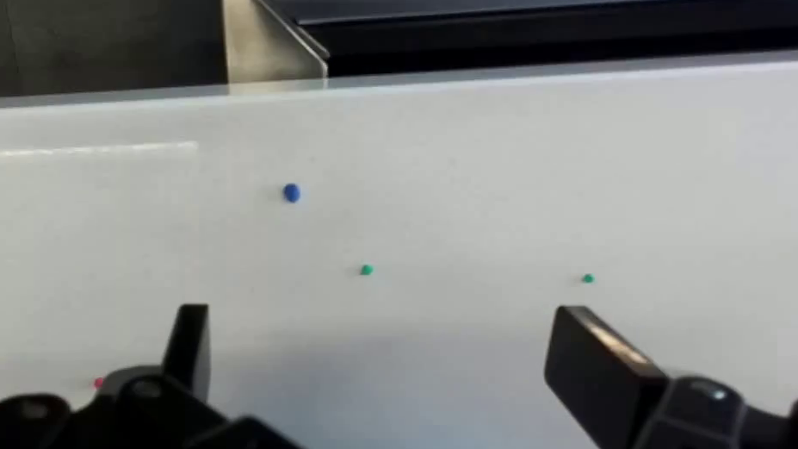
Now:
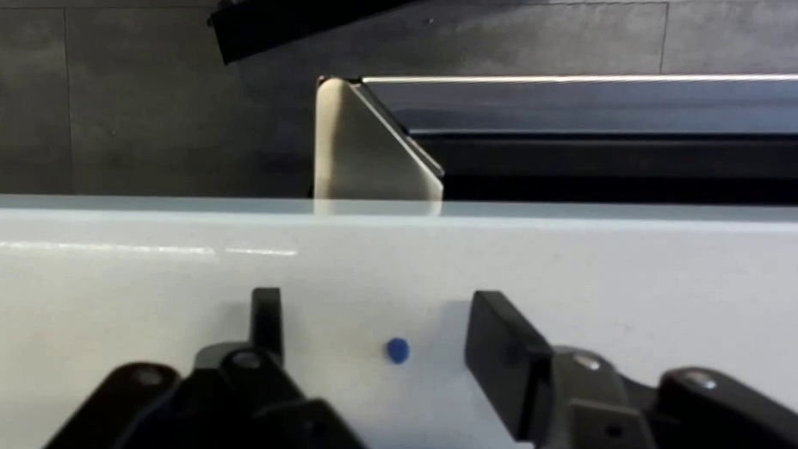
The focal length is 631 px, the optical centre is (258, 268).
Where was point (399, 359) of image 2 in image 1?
[293, 198]
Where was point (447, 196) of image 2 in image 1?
[331, 73]
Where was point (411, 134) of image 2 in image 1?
[300, 24]
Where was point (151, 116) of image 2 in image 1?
[91, 12]
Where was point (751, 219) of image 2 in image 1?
[534, 74]
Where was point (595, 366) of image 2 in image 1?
on the gripper
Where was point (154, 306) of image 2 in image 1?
[112, 175]
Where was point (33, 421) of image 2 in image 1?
[32, 270]
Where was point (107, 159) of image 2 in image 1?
[52, 59]
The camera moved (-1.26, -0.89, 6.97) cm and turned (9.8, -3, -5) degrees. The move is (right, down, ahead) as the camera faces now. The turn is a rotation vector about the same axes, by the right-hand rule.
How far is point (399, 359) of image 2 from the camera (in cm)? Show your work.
Match in image 1: (293, 198)
Lens distortion: small
With the camera's turn undone = (293, 198) rotated by (-9.8, 3, 5) degrees = (327, 311)
Parallax in x = 327 - 399 = -72 px
Pixels from centre = 327 - 258 = 69 px
Depth = (focal length · move right - pixels from centre · move ahead) / parallax = (631 · (-1.26) - 69 · 6.97) / (-72) = (-795.06 - 480.93) / (-72) = -1275.99 / (-72) = 17.7 cm
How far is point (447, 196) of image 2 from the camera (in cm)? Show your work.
Match in image 1: (331, 73)
Lens distortion: small
With the camera's turn undone = (331, 73) rotated by (-9.8, 3, 5) degrees = (373, 193)
Parallax in x = 373 - 447 = -74 px
Pixels from centre = 373 - 258 = 115 px
Depth = (focal length · move right - pixels from centre · move ahead) / parallax = (631 · (-1.26) - 115 · 6.97) / (-74) = (-795.06 - 801.55) / (-74) = -1596.61 / (-74) = 21.6 cm
